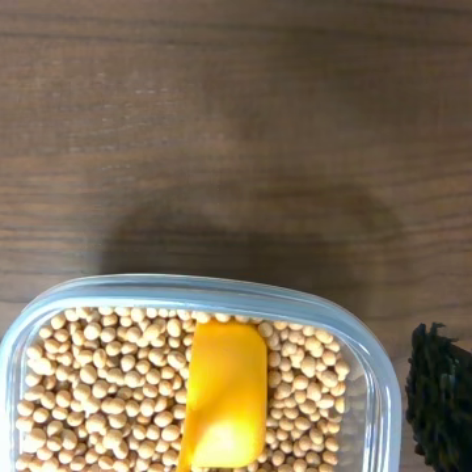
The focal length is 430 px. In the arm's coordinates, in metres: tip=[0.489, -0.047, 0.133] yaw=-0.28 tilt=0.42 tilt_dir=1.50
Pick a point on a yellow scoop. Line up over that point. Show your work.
Yellow scoop: pixel (222, 441)
Going straight down, the gripper lands at: (201, 315)
Gap right in the picture ≈ 0.009 m
Gap up in the picture ≈ -0.045 m
Picture right, in the arm's axes = (cos(yaw), sin(yaw)) = (cos(-0.28), sin(-0.28)) = (0.961, -0.276)
Picture up, in the arm's axes = (-sin(yaw), cos(yaw)) = (0.276, 0.961)
Move = gap right × picture right + gap up × picture up = 0.009 × (0.961, -0.276) + (-0.045) × (0.276, 0.961) = (-0.004, -0.046) m
Target = tip + move = (0.489, -0.047) + (-0.004, -0.046) = (0.485, -0.093) m
Distance to move = √((-0.004)² + (-0.046)²) = 0.046 m
Lined up before moving (within 0.02 m)? 0.046 ≥ 0.02, so no
